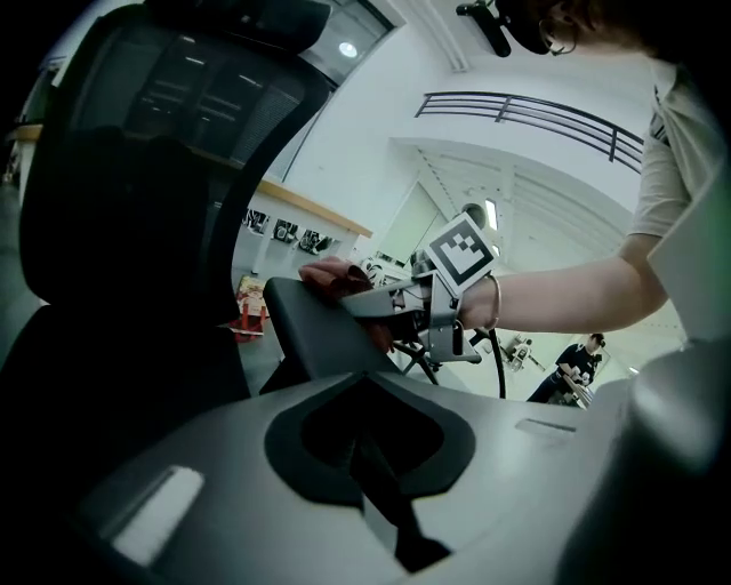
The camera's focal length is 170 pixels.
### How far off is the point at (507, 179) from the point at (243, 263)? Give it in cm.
334.2 cm

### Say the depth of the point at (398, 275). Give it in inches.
162.4 in

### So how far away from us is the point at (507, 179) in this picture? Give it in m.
1.741 m

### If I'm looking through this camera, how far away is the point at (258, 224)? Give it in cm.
208.7 cm

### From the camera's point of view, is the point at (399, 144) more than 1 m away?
yes

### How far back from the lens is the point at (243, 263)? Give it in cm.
135.5 cm

